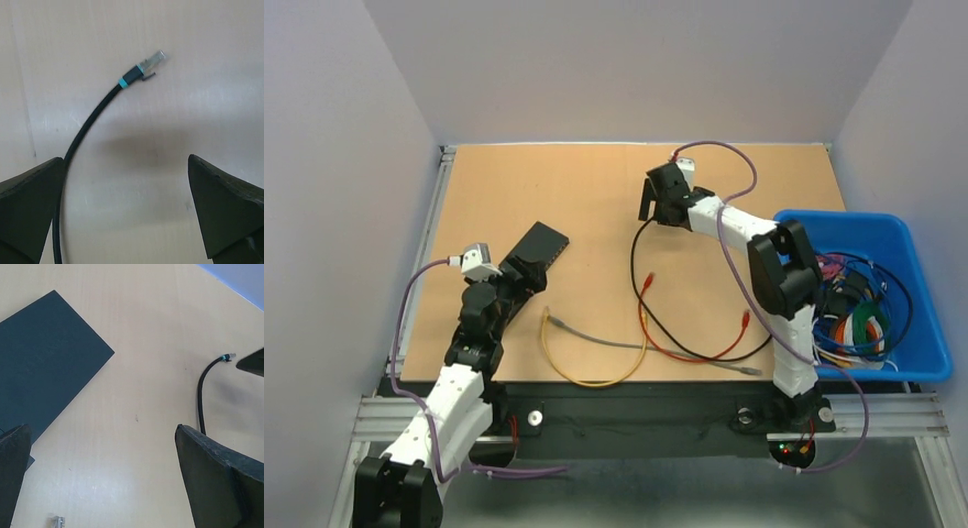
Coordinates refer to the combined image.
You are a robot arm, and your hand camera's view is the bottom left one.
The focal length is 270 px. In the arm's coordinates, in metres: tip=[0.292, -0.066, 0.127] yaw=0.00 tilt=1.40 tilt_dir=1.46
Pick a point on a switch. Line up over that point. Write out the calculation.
Switch: at (23, 363)
Going straight down, the gripper lands at: (37, 471)
Gap right in the image: about -0.034 m
Gap up in the image: about 0.088 m
Image right, in the arm's axes = (cos(yaw), sin(yaw)) = (cos(0.00), sin(0.00)) = (1.000, 0.000)
Image up, in the arm's axes = (-sin(yaw), cos(yaw)) = (0.000, 1.000)
Move = gap right * image right + gap up * image up = -0.034 * (1.000, 0.000) + 0.088 * (0.000, 1.000) = (-0.034, 0.088) m
Goal = tip + move = (0.292, -0.066) + (-0.034, 0.088) = (0.258, 0.022) m
Distance to move = sqrt((-0.034)^2 + 0.088^2) = 0.094 m
Already lined up (within 0.02 m)? 0.094 >= 0.02, so no
